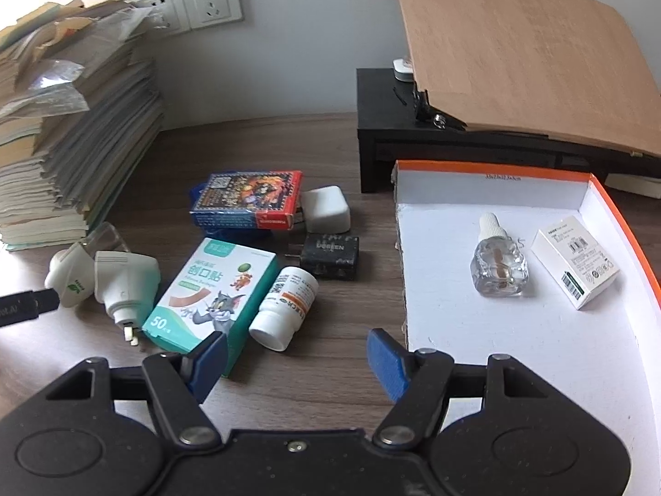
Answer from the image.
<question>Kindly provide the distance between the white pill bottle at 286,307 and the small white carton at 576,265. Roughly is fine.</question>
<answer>238 millimetres</answer>
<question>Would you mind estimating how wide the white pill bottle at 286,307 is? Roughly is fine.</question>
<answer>31 millimetres</answer>
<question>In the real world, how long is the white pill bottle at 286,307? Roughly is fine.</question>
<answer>62 millimetres</answer>
